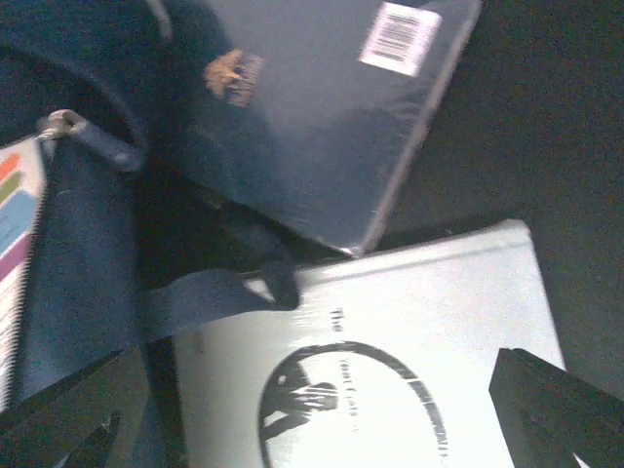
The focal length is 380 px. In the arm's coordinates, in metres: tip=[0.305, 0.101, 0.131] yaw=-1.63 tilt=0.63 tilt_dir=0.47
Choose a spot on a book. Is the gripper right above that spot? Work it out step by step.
Book: at (371, 375)
Where the gripper would land: (391, 315)
Gap right in the picture ≈ -0.011 m
Gap up in the picture ≈ -0.033 m
Picture right, in the arm's axes = (cos(yaw), sin(yaw)) = (cos(-1.63), sin(-1.63)) = (-0.059, -0.998)
Picture up, in the arm's axes = (-sin(yaw), cos(yaw)) = (0.998, -0.059)
Move = gap right × picture right + gap up × picture up = -0.011 × (-0.059, -0.998) + (-0.033) × (0.998, -0.059) = (-0.032, 0.013) m
New position = tip + move = (0.305, 0.101) + (-0.032, 0.013) = (0.273, 0.114) m
Distance to move = √((-0.032)² + 0.013²) = 0.035 m
Lined up (within 0.02 m)? 0.035 ≥ 0.02, so no
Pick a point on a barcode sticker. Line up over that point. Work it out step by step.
Barcode sticker: at (404, 29)
Where the gripper would land: (391, 315)
Gap right in the picture ≈ 0.011 m
Gap up in the picture ≈ 0.153 m
Picture right, in the arm's axes = (cos(yaw), sin(yaw)) = (cos(-1.63), sin(-1.63)) = (-0.059, -0.998)
Picture up, in the arm's axes = (-sin(yaw), cos(yaw)) = (0.998, -0.059)
Move = gap right × picture right + gap up × picture up = 0.011 × (-0.059, -0.998) + 0.153 × (0.998, -0.059) = (0.152, -0.020) m
New position = tip + move = (0.305, 0.101) + (0.152, -0.020) = (0.457, 0.081) m
Distance to move = √(0.152² + (-0.020)²) = 0.153 m
Lined up to begin with (within 0.02 m)? 0.153 ≥ 0.02, so no
